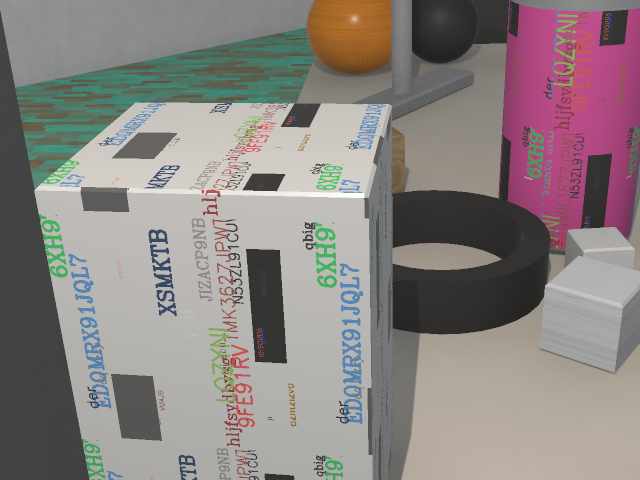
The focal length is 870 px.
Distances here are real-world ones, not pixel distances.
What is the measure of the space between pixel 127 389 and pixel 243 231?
0.184ft

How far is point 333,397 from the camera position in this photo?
0.211 m

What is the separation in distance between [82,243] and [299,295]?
0.171 feet

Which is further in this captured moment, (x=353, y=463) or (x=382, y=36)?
(x=382, y=36)

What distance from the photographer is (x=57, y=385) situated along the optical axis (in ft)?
3.338

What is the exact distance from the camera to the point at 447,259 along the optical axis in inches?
16.65

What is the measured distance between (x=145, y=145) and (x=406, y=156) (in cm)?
34.9

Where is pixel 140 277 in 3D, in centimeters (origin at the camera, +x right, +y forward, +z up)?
(-4.2, 20.5, -0.9)

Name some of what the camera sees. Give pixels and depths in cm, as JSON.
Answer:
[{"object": "block", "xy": [592, 313], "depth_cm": 32.6}, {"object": "box", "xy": [228, 291], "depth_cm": 20.3}]

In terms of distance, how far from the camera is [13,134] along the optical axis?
900mm

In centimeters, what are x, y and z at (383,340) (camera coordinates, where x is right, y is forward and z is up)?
(1.8, 24.3, -2.8)

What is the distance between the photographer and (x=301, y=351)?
20.7 cm

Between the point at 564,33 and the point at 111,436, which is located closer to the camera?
the point at 111,436

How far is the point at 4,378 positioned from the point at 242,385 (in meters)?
0.741

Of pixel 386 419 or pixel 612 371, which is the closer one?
pixel 386 419

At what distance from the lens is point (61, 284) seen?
0.685ft

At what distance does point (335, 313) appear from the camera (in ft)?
0.660

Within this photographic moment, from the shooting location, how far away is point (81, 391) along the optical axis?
222mm
